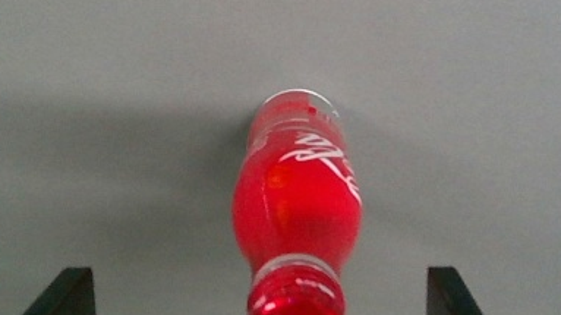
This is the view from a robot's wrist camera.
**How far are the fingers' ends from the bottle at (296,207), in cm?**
4 cm.

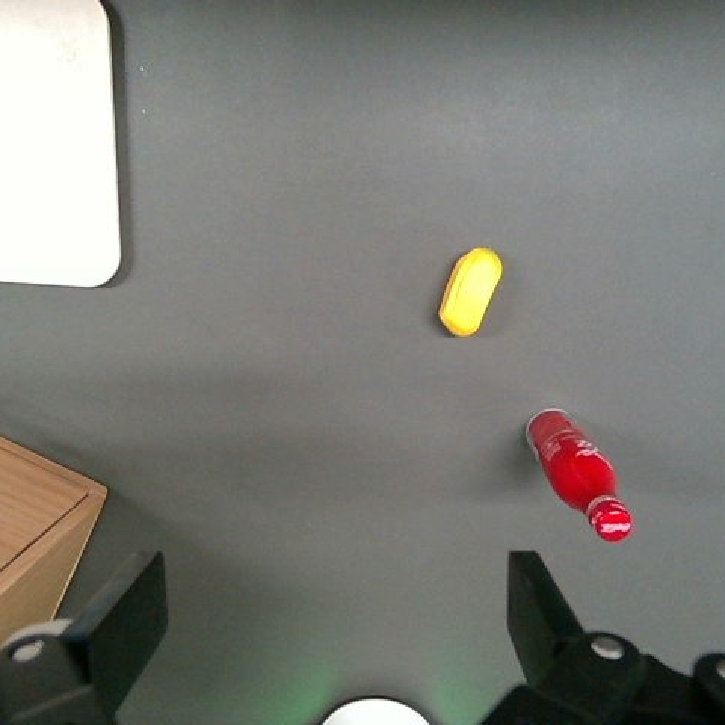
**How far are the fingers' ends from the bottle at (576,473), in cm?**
37 cm.

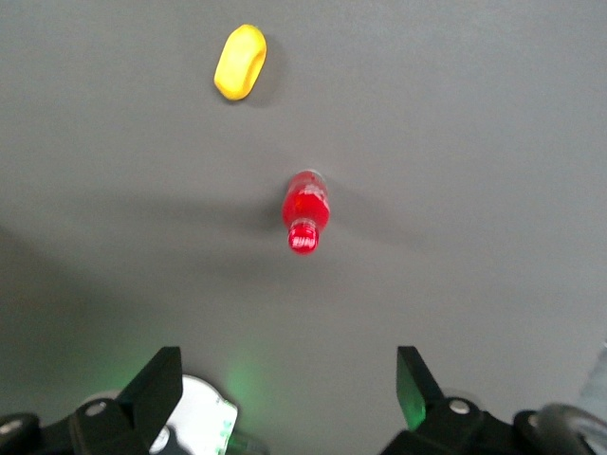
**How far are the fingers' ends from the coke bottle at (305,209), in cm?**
22 cm.

